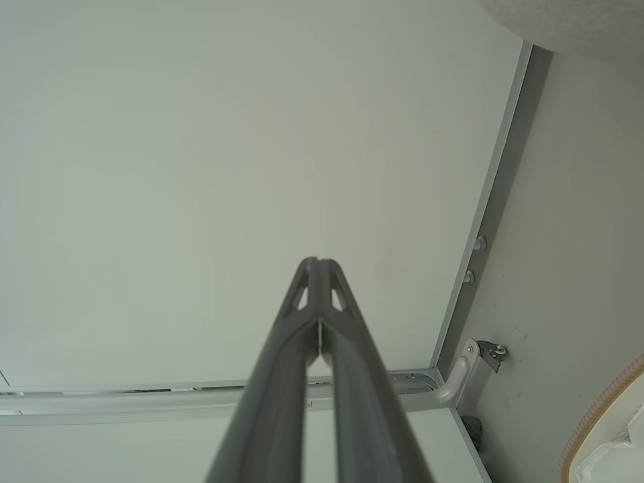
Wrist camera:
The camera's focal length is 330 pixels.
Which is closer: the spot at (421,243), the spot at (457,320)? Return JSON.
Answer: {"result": "spot at (421,243)"}
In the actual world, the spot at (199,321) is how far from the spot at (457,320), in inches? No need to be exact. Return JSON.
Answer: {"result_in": 27}
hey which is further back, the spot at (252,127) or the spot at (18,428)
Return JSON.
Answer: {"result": "spot at (18,428)"}
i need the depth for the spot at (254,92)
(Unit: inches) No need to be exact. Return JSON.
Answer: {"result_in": 22}
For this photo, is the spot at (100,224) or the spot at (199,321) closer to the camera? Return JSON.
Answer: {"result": "spot at (100,224)"}
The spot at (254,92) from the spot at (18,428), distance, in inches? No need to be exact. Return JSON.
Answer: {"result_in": 36}
